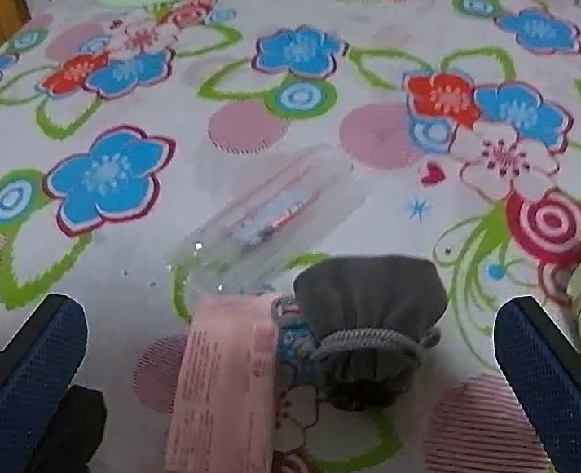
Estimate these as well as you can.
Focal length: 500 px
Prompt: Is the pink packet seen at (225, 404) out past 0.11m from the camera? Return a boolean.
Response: true

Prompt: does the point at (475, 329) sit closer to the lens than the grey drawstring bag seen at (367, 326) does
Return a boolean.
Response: false

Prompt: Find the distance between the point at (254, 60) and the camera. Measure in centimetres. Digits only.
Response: 36.6

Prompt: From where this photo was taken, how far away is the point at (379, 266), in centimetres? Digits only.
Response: 18.7

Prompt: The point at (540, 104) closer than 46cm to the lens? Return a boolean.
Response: true

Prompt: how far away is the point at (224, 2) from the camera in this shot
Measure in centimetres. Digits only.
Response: 44.6

